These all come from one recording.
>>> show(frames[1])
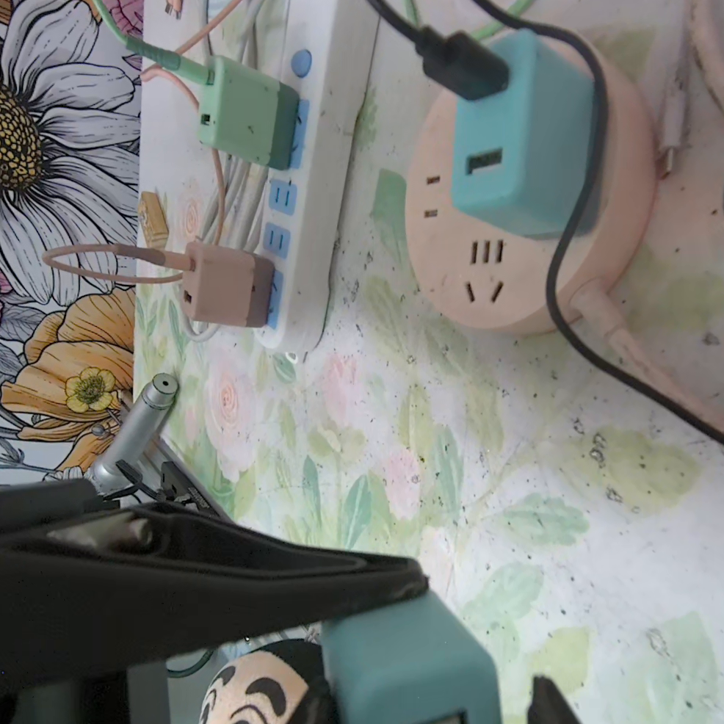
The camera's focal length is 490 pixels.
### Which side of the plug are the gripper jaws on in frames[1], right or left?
left

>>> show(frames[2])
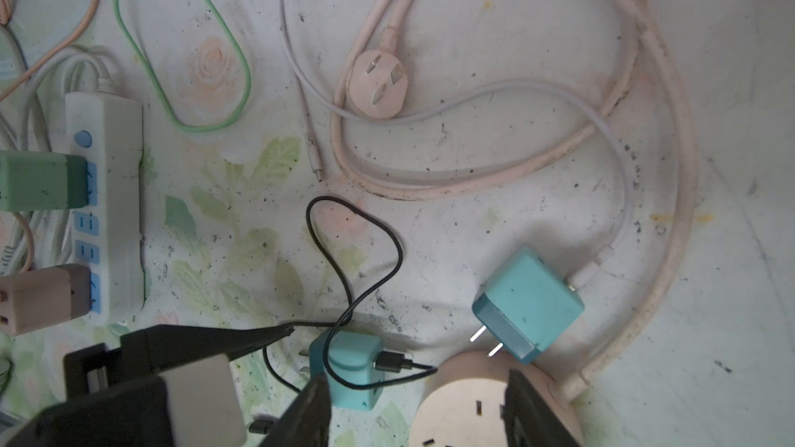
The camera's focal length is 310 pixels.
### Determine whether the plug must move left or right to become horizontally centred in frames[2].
left

